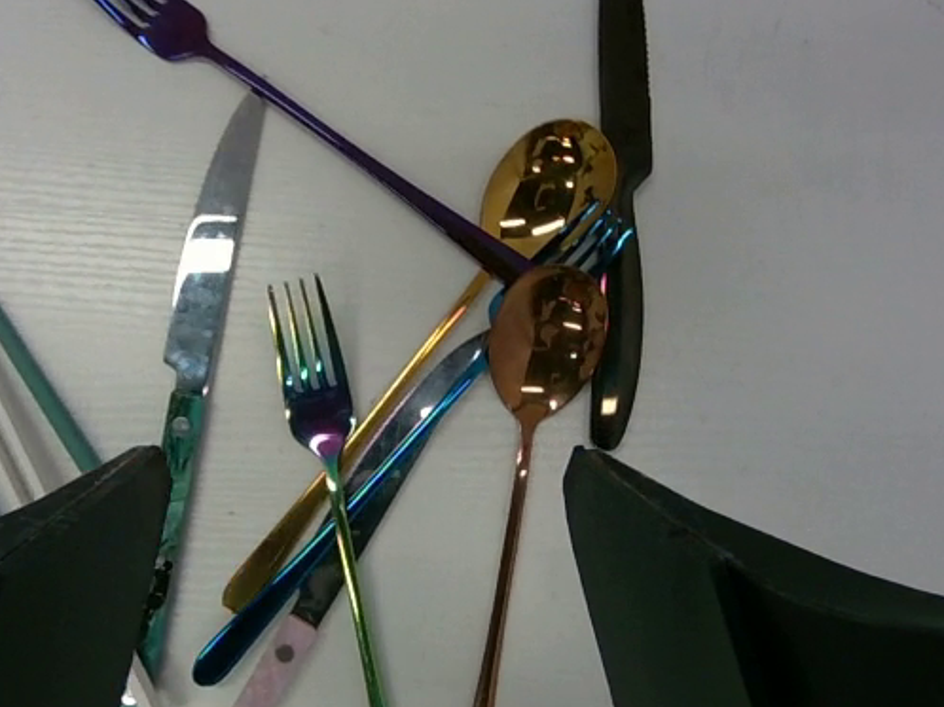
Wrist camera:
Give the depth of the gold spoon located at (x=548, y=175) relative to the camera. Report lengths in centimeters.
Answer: 25.2 centimetres
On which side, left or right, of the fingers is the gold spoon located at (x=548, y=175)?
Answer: right
